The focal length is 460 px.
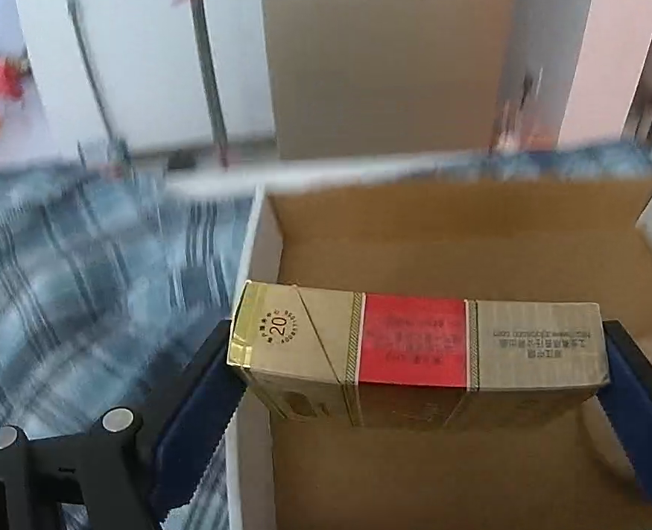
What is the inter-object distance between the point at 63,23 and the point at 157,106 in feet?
1.532

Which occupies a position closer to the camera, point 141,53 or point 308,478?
point 308,478

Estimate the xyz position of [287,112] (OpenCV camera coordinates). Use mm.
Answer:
(-91, -330, 971)

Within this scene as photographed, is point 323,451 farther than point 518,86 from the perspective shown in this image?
No

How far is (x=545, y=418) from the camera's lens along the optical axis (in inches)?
4.26

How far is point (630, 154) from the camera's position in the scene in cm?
30.7

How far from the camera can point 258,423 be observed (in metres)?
0.175

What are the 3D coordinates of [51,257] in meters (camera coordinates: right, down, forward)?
(-0.165, 0.002, 0.238)

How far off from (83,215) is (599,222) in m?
0.327

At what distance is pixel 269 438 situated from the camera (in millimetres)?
182

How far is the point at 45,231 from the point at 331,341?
236mm

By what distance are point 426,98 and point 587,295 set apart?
0.833m

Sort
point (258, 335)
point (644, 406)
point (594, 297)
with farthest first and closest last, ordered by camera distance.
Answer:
point (594, 297) → point (258, 335) → point (644, 406)

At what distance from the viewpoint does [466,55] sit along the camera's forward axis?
870mm

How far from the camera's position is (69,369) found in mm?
194

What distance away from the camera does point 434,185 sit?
228 millimetres

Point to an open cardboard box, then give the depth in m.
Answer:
(253, 262), 0.203 m

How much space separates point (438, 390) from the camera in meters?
0.093
